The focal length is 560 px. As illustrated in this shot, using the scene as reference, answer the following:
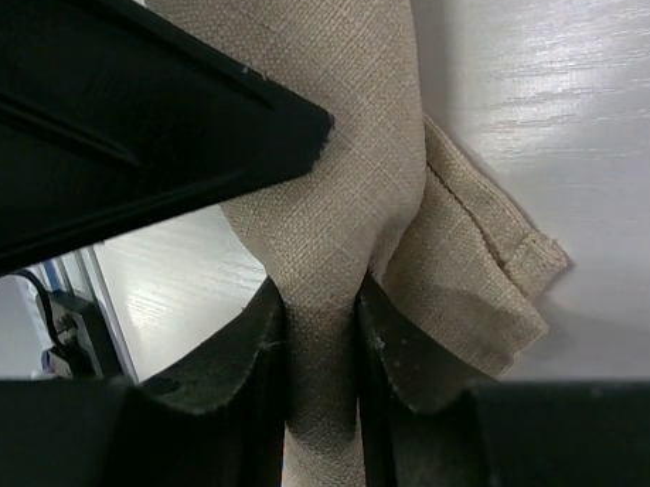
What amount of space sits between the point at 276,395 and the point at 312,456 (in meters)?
0.036

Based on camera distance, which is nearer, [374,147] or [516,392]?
[516,392]

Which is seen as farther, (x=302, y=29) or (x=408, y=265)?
(x=408, y=265)

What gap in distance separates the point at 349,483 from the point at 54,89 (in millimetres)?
110

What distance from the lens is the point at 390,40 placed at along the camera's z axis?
105 mm

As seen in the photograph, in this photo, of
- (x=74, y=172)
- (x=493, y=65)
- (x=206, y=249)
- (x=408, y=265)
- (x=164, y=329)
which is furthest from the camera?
(x=164, y=329)

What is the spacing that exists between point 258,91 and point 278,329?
4.7 centimetres

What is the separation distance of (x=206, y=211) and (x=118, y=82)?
0.114 meters

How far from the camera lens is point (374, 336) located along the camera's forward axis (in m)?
0.103

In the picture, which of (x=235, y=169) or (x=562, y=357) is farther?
(x=562, y=357)

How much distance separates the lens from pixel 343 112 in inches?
4.23

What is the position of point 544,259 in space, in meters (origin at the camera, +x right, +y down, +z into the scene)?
(0.046, 0.003, 0.116)

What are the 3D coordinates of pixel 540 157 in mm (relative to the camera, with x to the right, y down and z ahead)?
(43, -17, 109)

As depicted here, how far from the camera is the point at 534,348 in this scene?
12.9 centimetres

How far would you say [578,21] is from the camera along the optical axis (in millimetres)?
94

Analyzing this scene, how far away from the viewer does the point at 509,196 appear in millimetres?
117

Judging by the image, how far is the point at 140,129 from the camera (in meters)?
0.088

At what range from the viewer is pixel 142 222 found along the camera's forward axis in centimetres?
9.2

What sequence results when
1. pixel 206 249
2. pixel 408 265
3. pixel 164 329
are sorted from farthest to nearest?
1. pixel 164 329
2. pixel 206 249
3. pixel 408 265

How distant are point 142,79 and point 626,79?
8.2 cm

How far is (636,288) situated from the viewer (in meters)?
0.107

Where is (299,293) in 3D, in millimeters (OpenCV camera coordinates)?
(-5, 10, 118)

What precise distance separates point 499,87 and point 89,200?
79 mm
